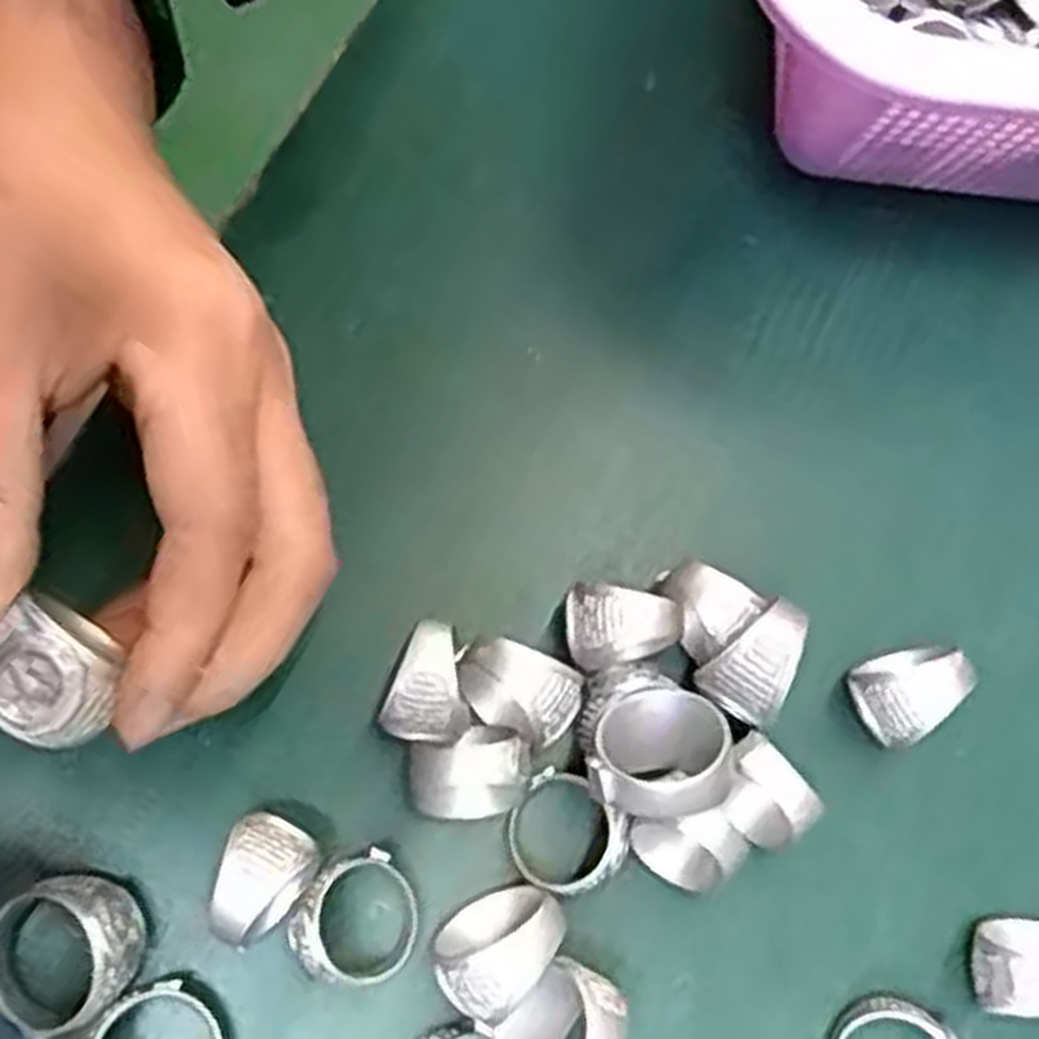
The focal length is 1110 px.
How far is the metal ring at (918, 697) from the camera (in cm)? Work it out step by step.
Opposite edges: (844, 683), (976, 683)
Actual size ~ 2.9 cm
Apparent size = 976 - 844 = 132 px
Depth = focal length * actual size / apparent size = 1110 * 2.9 / 132 = 24.4 cm
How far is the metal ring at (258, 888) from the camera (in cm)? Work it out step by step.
Opposite edges: (292, 823), (216, 936)
Actual size ~ 2.7 cm
Apparent size = sqrt((292 - 216)**2 + (936 - 823)**2) = 136 px
Depth = focal length * actual size / apparent size = 1110 * 2.7 / 136 = 22.0 cm
